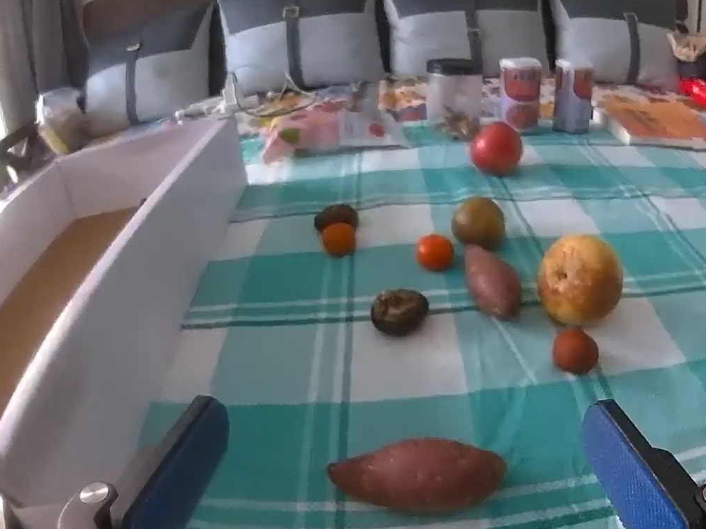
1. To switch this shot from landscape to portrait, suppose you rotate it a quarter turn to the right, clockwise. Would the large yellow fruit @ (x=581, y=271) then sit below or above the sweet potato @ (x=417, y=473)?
below
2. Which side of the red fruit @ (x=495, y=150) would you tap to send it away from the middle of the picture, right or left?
left
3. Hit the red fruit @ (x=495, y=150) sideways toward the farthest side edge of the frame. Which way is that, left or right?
left
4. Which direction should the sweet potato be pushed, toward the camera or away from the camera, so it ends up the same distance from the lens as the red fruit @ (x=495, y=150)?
away from the camera
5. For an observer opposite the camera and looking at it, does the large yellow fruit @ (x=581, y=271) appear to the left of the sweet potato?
yes
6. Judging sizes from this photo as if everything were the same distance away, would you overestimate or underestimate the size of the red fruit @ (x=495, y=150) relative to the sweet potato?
underestimate
